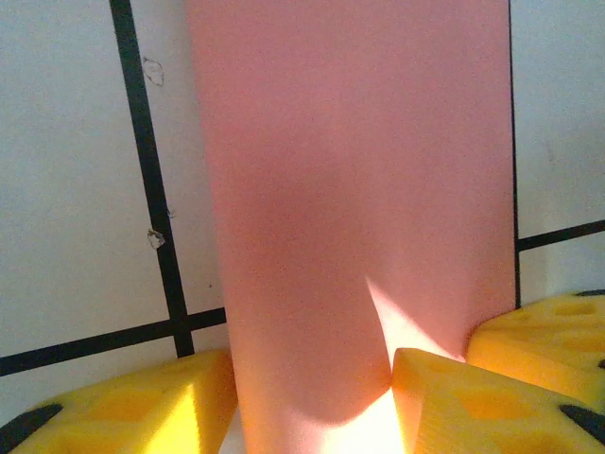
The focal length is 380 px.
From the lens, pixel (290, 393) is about 9.0 centimeters away.
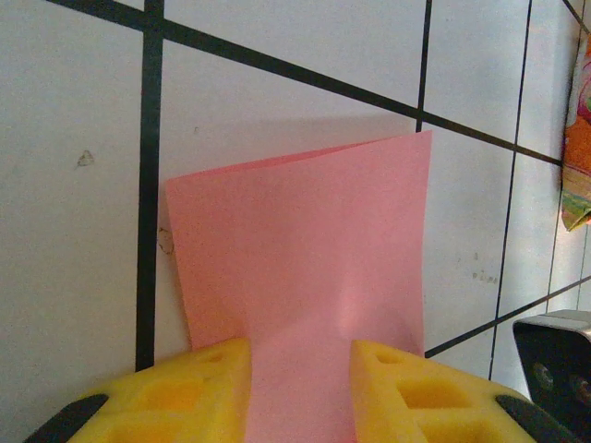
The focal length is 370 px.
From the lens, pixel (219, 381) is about 6.9 centimeters away.
